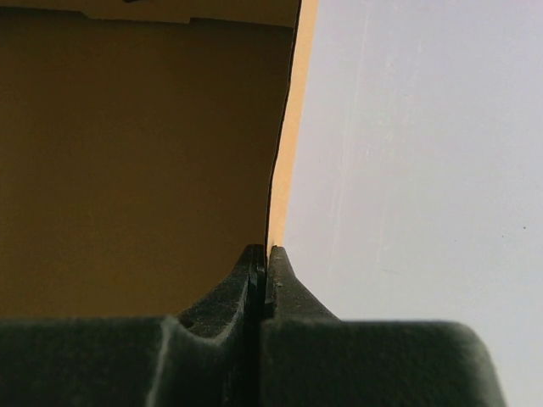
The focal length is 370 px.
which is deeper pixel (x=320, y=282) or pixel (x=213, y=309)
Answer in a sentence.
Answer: For pixel (x=320, y=282) versus pixel (x=213, y=309), the deeper object is pixel (x=320, y=282).
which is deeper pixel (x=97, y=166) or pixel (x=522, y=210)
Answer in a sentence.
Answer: For pixel (x=97, y=166) versus pixel (x=522, y=210), the deeper object is pixel (x=522, y=210).
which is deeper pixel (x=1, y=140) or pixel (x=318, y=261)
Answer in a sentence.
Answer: For pixel (x=1, y=140) versus pixel (x=318, y=261), the deeper object is pixel (x=318, y=261).
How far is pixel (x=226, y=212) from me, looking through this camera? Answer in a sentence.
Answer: Pixel (x=226, y=212) lies at roughly 18.7 centimeters from the camera.
